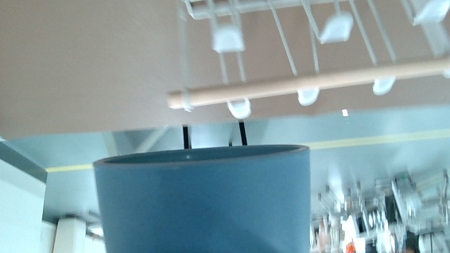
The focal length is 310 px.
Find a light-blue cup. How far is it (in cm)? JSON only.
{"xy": [203, 236], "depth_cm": 8.2}
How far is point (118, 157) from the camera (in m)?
0.113
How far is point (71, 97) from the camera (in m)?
0.501
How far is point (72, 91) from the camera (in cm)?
48.6
